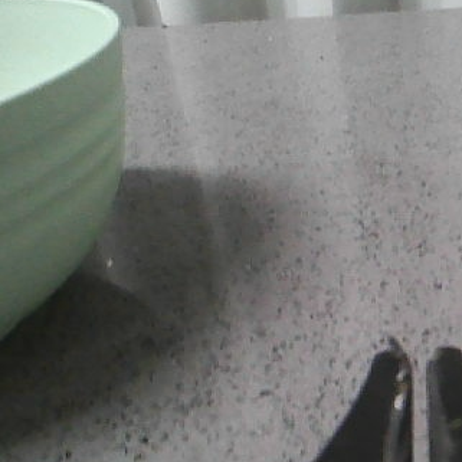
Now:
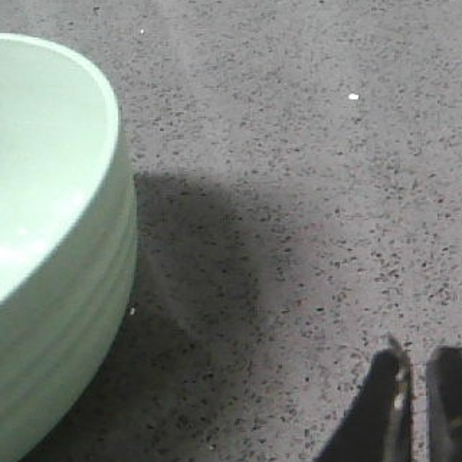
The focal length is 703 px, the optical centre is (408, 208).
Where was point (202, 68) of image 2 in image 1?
[204, 99]
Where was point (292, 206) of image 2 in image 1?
[278, 189]
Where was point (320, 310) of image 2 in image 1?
[297, 260]
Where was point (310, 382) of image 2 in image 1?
[281, 312]
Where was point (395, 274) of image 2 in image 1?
[374, 234]
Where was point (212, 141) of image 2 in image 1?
[206, 147]
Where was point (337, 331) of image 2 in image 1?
[313, 276]
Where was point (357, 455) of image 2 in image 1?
on the gripper
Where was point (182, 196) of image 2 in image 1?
[171, 183]
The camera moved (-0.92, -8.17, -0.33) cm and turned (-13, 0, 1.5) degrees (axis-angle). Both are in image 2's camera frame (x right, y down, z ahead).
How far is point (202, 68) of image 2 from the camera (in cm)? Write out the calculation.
In image 1: (204, 99)
Lens distortion: small
Corrected for the turn = (204, 99) rotated by (13, 0, -1.5) degrees = (186, -67)
Parallax in y = -67 - 68 = -135 px
Pixels from centre = -67 - 208 = -275 px
Depth = (focal length · move down - pixels from centre · move ahead) / parallax = (703 · (-8.17) - (-275) · (-0.33)) / (-135) = (-5743.51 - 90.75) / (-135) = -5834.26 / (-135) = 43.2 cm
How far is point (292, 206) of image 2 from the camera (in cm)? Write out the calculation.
In image 1: (278, 189)
Lens distortion: small
Corrected for the turn = (278, 189) rotated by (13, 0, -1.5) degrees = (271, 29)
Parallax in y = 29 - 206 = -177 px
Pixels from centre = 29 - 208 = -179 px
Depth = (focal length · move down - pixels from centre · move ahead) / parallax = (703 · (-8.17) - (-179) · (-0.33)) / (-177) = (-5743.51 - 59.07) / (-177) = -5802.58 / (-177) = 32.8 cm
